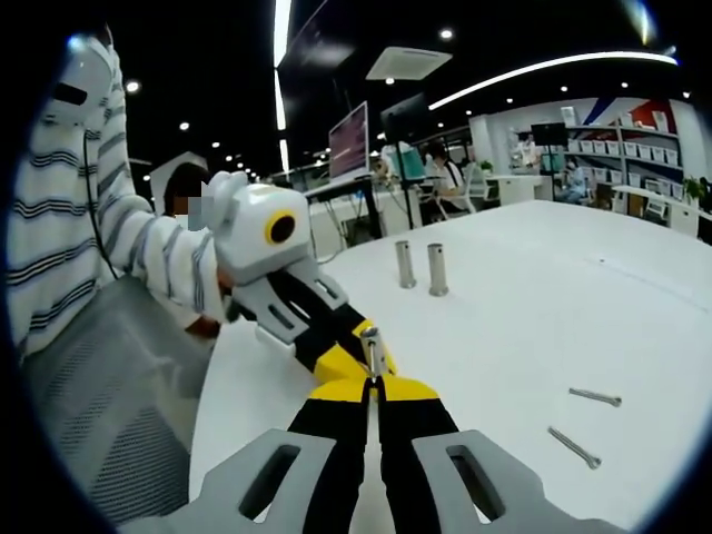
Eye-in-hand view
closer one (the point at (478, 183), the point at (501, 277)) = point at (501, 277)
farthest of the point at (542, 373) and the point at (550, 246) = point at (550, 246)
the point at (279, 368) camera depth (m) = 0.217
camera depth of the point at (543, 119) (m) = 3.216
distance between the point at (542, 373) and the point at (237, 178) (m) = 0.285
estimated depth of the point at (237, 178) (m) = 0.151
